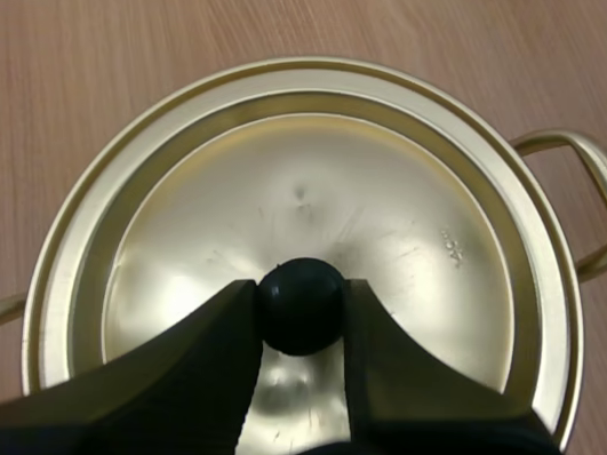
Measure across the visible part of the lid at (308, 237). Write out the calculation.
True span ≈ 17.1 cm
Endpoints: (60, 213), (571, 263)
Apparent span = sqrt((571 - 60)^2 + (263 - 213)^2) = 513 px
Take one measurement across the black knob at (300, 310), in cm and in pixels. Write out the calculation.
True span ≈ 2.6 cm
Endpoints: (300, 258), (300, 354)
Apparent span = 354 - 258 = 96 px
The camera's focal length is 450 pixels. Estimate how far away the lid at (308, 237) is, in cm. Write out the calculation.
Distance from the camera = focal length * true span / apparent span = 450 * 17.1 / 513 = 15.0 cm
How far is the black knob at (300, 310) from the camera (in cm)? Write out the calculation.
Distance from the camera = focal length * true span / apparent span = 450 * 2.6 / 96 = 12.2 cm
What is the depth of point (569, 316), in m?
0.141
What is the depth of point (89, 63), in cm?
24.6
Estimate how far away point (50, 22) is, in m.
0.253
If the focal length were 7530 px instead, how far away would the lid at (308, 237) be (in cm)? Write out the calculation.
Distance from the camera = focal length * true span / apparent span = 7530 * 17.1 / 513 = 251.0 cm
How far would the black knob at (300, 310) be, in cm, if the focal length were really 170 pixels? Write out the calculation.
Distance from the camera = focal length * true span / apparent span = 170 * 2.6 / 96 = 4.6 cm
